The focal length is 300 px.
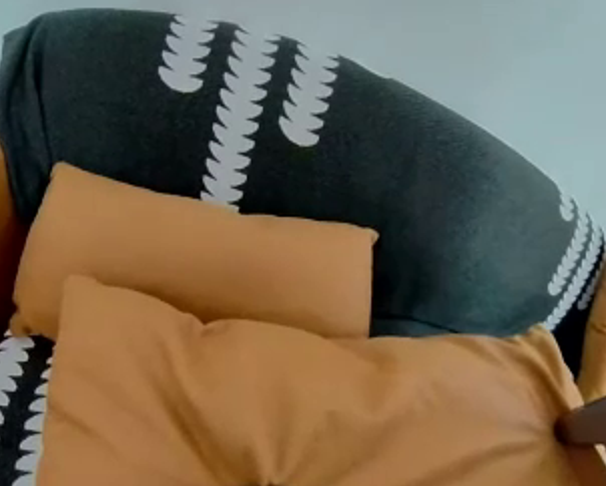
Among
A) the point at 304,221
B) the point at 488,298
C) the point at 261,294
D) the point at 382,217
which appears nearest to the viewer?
the point at 261,294

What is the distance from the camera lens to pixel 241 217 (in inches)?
11.29

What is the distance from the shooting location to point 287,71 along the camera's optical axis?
1.006 ft

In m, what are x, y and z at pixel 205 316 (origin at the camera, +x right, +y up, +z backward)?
(-0.081, -0.059, -0.238)

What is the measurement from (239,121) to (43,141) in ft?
0.649

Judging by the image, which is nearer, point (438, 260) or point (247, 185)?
point (247, 185)

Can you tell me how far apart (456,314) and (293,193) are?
12.25 inches

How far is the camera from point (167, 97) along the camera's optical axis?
0.283 meters

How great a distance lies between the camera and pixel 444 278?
42.0cm

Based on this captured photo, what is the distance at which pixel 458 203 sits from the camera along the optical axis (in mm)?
387

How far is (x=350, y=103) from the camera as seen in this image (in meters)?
0.328

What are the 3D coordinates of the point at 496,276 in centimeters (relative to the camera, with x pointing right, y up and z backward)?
(29.4, -3.4, -43.7)

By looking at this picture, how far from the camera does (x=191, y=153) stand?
301 millimetres

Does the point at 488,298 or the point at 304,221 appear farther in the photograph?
the point at 488,298

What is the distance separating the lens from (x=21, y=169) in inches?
9.46

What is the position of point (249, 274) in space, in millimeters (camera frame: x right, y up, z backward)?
(-46, -26, -262)

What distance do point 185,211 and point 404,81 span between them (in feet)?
0.972

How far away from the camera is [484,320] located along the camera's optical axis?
0.464 m

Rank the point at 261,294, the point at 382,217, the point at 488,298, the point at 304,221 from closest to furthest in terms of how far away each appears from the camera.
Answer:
1. the point at 261,294
2. the point at 304,221
3. the point at 382,217
4. the point at 488,298

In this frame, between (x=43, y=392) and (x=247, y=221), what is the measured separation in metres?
0.237

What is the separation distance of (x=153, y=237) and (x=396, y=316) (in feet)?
1.111

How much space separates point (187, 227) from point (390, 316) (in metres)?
0.304

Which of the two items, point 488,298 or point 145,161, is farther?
point 488,298
